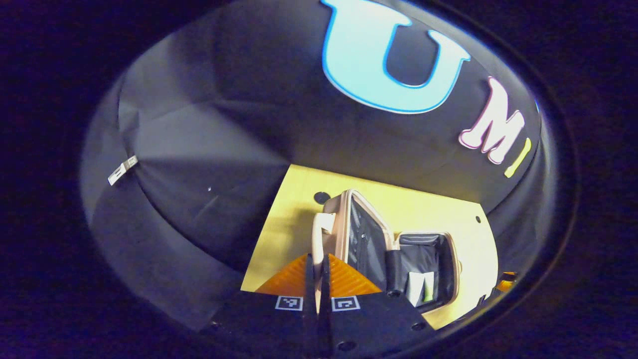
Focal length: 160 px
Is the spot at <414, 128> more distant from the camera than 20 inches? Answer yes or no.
no

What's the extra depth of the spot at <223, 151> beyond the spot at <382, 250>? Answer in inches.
2.8 inches

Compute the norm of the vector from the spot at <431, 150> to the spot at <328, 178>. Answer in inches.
14.3 inches

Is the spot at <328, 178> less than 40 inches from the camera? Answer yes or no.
yes

